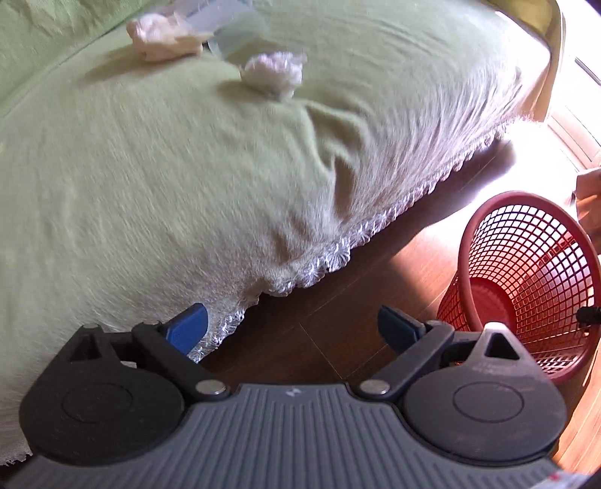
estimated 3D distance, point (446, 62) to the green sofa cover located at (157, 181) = 13.5 in
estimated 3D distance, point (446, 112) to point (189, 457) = 15.3 in
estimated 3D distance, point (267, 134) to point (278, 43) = 5.6 in
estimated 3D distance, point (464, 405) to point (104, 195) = 9.7 in
